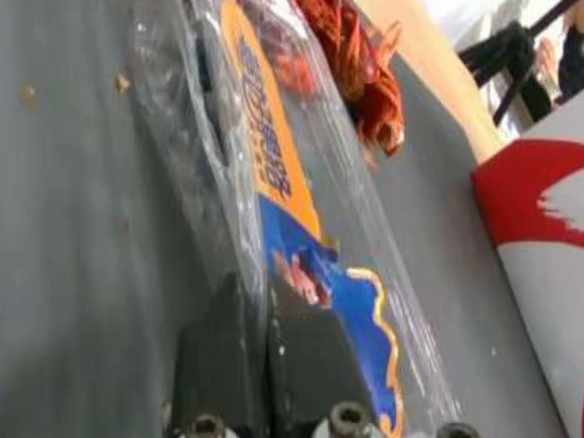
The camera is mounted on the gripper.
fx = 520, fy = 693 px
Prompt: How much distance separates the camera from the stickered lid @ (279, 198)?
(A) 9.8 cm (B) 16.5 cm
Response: (B) 16.5 cm

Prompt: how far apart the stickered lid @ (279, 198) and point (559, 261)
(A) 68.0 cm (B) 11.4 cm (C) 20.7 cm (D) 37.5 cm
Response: (D) 37.5 cm

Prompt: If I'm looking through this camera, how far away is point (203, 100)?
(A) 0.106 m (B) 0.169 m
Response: (B) 0.169 m

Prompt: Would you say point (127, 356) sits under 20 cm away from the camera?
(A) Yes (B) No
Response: (A) Yes

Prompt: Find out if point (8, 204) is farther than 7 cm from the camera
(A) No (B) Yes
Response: (B) Yes

